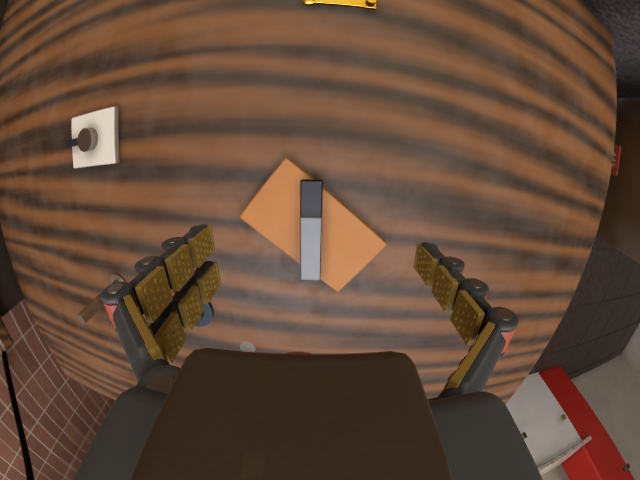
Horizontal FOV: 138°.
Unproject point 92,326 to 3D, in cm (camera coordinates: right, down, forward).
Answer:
(-43.2, 16.4, 35.5)

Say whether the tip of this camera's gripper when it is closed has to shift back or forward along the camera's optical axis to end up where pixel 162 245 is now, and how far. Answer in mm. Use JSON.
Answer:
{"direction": "back", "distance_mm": 41}

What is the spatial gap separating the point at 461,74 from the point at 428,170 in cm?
11.7

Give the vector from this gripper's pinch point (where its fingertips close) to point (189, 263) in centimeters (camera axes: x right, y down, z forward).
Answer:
(-6.7, 0.2, -3.9)

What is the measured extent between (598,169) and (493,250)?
0.842 feet

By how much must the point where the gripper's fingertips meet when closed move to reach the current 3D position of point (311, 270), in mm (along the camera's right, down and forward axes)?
(-6, 22, 112)

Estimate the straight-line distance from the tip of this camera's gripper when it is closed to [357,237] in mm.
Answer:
117

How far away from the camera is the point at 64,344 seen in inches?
15.34

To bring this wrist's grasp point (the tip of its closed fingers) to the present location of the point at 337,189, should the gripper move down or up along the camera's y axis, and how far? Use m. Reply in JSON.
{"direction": "up", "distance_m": 0.062}

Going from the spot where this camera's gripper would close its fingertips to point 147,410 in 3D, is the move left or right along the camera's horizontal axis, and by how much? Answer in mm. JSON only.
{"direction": "left", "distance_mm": 32}

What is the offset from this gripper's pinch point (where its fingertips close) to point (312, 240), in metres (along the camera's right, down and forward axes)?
(-0.004, -0.010, 0.099)

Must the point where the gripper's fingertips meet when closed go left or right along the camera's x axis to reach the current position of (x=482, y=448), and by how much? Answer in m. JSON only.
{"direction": "right", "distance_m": 0.032}

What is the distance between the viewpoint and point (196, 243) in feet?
0.455

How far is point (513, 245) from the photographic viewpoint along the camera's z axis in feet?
0.955

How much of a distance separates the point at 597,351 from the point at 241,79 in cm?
393.7

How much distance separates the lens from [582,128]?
0.223 meters

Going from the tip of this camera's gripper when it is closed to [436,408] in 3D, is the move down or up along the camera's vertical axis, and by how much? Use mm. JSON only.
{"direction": "down", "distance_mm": 23}

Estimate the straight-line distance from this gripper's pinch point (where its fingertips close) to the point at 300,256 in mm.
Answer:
108

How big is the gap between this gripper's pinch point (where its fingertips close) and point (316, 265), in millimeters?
111

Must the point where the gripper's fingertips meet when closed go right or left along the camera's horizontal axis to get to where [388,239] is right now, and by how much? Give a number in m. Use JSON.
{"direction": "right", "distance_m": 0.079}
